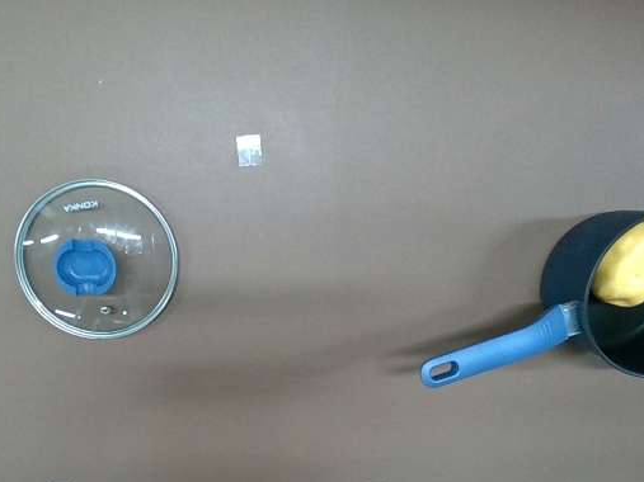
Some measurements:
(1) how wide the blue knob is (centimeters)?
Solution: 6.0 cm.
(2) I want to know how far the small white tag is from the camera. (in centimeters)
Solution: 50.4 cm.
(3) How far do you reckon the small white tag at (249, 151) is from the blue knob at (95, 260) (centimeters)?
Solution: 19.0 cm.
